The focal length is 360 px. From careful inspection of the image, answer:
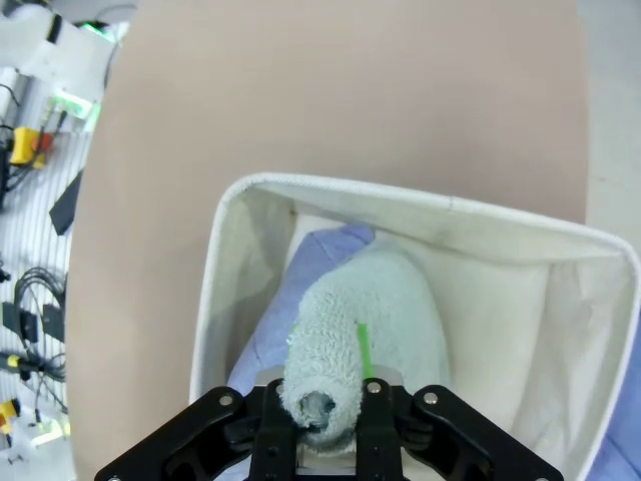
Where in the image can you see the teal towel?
(376, 316)

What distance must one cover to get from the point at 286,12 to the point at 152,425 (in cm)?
52.2

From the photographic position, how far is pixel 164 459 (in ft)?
0.245

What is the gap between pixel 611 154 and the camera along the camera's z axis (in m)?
0.926

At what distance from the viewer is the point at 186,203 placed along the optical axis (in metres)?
0.375

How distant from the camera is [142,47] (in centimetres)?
39.7

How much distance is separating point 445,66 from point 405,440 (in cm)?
35.2

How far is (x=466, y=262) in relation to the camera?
31.6 centimetres

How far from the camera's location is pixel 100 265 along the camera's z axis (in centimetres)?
39.7

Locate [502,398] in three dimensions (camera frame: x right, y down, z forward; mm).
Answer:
(176, 145, 302)

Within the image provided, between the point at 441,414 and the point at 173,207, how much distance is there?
36.0 cm

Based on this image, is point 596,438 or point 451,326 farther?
point 451,326

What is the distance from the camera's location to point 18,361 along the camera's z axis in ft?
1.882

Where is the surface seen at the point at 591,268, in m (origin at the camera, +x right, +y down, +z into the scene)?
(0.206, 0.015, 0.224)

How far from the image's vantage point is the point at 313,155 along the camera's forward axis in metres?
0.350

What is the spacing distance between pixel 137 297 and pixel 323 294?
326 millimetres

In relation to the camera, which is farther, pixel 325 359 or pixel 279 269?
pixel 279 269

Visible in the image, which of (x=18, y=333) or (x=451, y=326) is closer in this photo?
(x=451, y=326)
